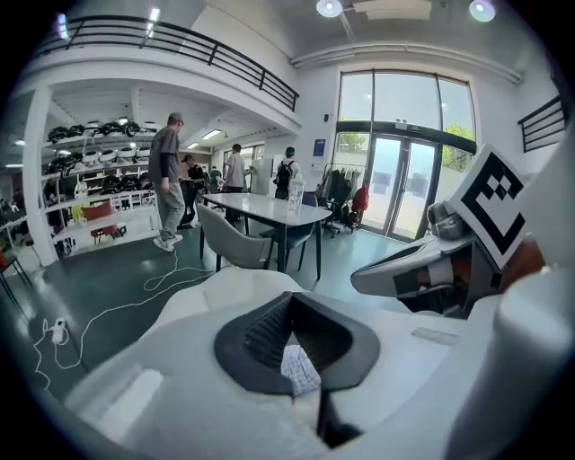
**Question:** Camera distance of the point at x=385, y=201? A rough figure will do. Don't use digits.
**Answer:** two hundred seventy-seven centimetres

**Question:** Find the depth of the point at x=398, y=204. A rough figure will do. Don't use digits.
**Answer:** two hundred fifty-nine centimetres

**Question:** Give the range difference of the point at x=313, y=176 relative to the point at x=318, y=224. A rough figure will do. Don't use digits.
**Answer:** two hundred twenty-seven centimetres

